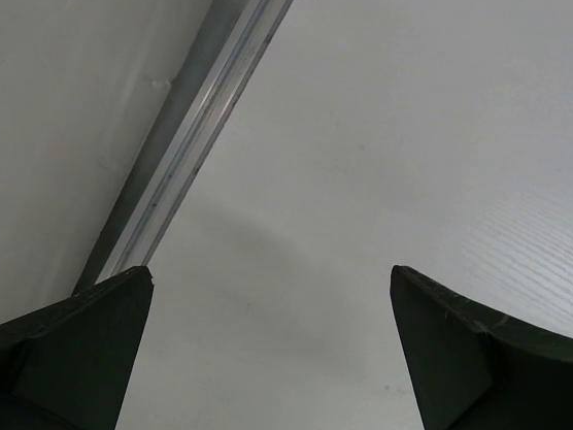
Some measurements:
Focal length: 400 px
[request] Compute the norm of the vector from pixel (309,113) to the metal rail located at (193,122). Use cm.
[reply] ~11.0cm
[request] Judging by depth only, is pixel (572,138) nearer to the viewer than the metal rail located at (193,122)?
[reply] Yep
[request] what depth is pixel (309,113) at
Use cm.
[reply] ~30.1cm
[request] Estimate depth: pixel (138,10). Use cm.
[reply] ~31.4cm
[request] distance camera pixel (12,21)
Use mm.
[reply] ~235mm
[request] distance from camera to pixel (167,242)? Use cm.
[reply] ~31.8cm
